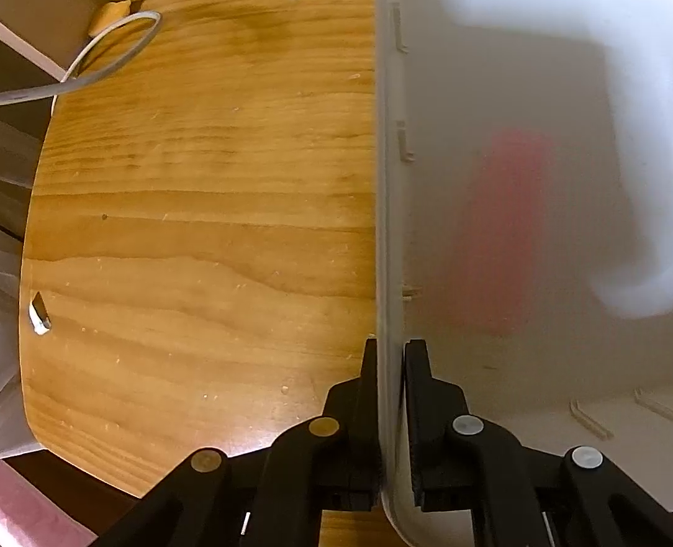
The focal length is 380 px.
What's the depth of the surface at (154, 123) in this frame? 18.6 cm.
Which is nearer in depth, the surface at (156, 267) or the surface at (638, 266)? The surface at (638, 266).
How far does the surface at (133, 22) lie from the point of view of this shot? 19.7 cm.
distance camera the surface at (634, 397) 13.6 cm.
